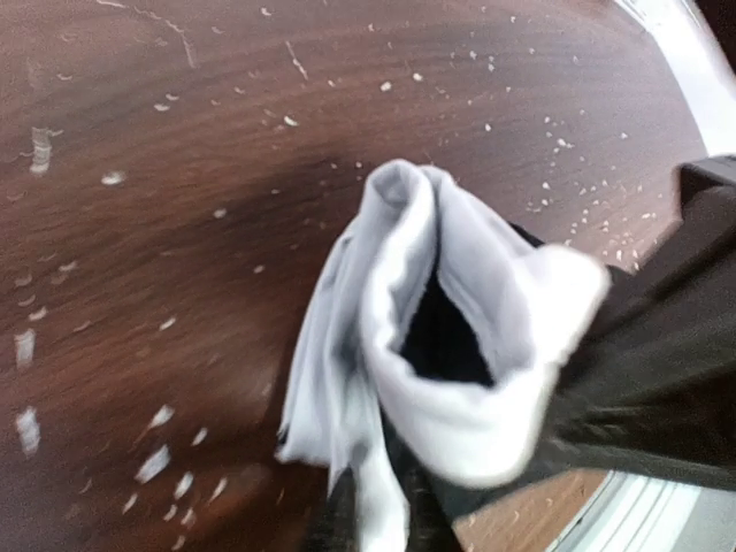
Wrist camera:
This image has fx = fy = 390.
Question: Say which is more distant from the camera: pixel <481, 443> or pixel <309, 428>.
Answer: Pixel <309, 428>

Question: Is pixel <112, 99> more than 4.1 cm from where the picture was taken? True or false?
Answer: True

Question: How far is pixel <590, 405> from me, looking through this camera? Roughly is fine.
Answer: About 6 cm

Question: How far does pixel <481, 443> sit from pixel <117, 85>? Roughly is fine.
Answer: About 14 cm

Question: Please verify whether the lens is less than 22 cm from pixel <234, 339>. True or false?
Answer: True

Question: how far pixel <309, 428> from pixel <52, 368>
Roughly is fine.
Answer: About 8 cm

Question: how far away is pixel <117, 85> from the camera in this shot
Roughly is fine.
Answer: About 9 cm

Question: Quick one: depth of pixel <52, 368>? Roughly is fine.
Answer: About 8 cm

